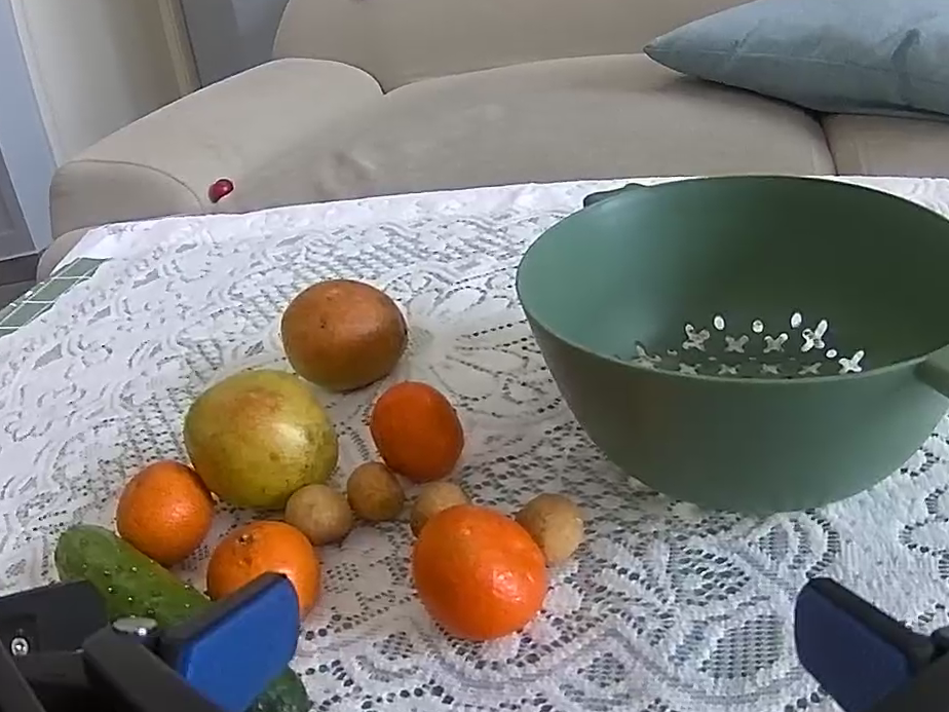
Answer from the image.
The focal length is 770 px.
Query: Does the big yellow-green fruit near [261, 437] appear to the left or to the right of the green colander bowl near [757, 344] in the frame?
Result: left
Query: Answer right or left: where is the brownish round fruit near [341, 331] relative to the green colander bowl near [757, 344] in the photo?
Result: left
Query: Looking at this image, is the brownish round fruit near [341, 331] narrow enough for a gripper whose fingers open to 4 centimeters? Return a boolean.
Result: false
